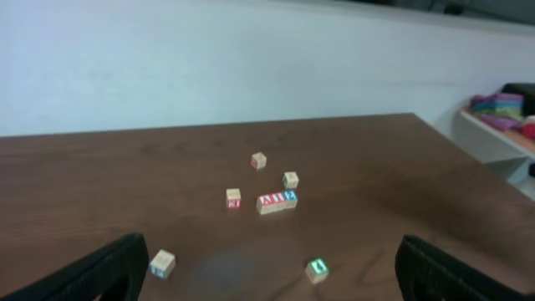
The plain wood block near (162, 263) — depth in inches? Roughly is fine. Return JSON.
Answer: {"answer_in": 18}
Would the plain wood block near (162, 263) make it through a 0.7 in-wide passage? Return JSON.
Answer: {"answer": false}
